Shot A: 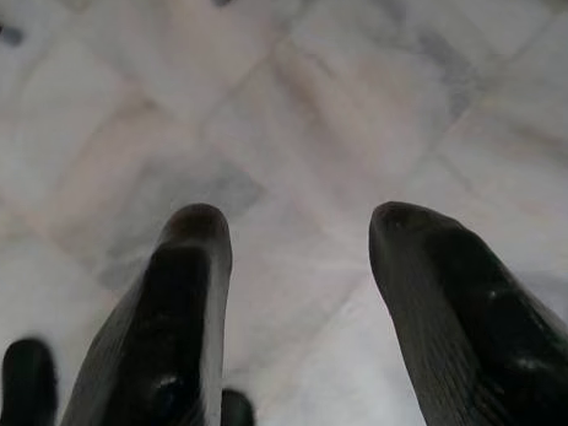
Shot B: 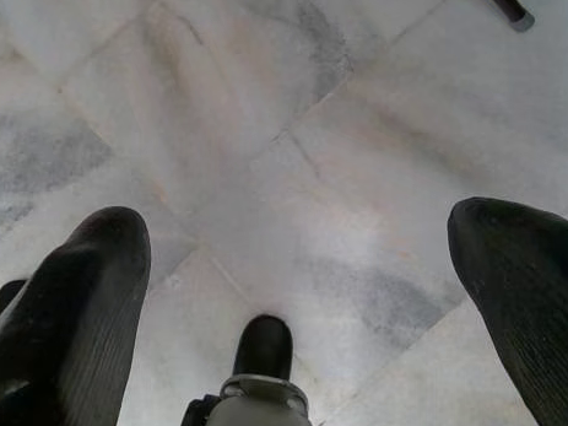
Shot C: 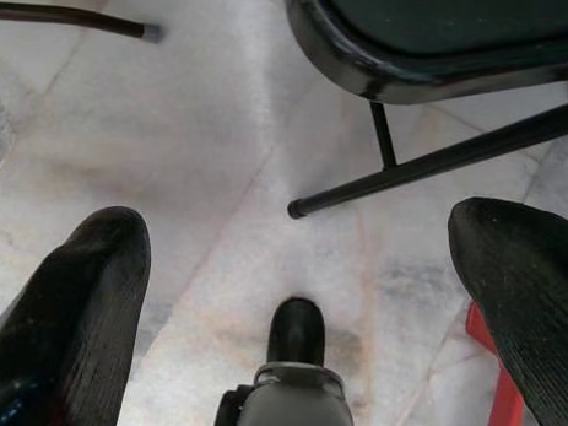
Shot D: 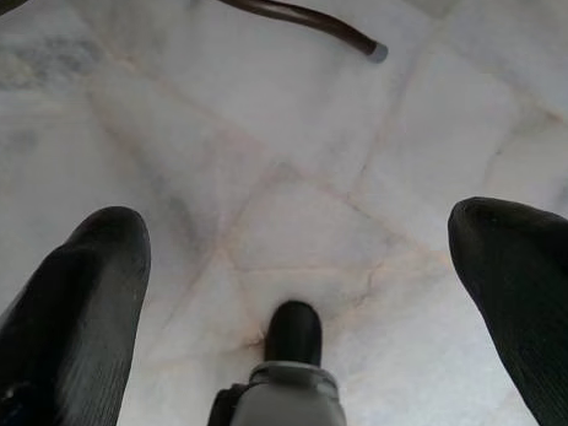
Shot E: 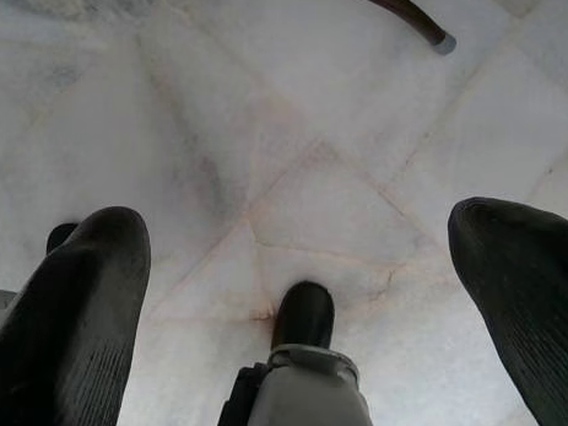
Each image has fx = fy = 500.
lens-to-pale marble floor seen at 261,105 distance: 667 mm
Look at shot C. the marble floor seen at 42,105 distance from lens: 681 mm
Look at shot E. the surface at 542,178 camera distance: 656 mm
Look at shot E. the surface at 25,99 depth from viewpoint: 674 mm
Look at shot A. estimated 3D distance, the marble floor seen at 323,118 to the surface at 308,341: 318 mm
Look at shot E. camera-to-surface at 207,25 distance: 675 mm
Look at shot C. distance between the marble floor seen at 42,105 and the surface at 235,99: 278 mm
